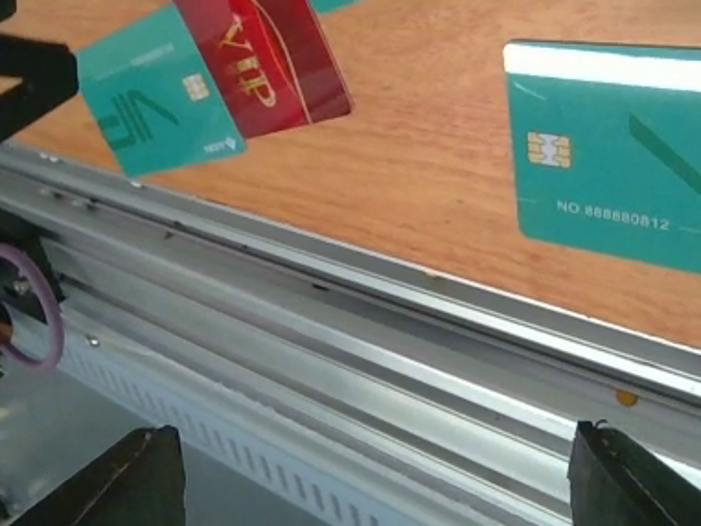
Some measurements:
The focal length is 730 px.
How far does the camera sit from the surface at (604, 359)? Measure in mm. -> 211 mm
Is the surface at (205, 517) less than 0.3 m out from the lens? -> no
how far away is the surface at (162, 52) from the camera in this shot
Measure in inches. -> 9.6 in
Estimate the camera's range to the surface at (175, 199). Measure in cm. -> 29.6 cm
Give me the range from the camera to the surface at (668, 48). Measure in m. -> 0.141 m
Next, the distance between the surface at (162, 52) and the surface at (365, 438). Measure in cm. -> 16.5 cm
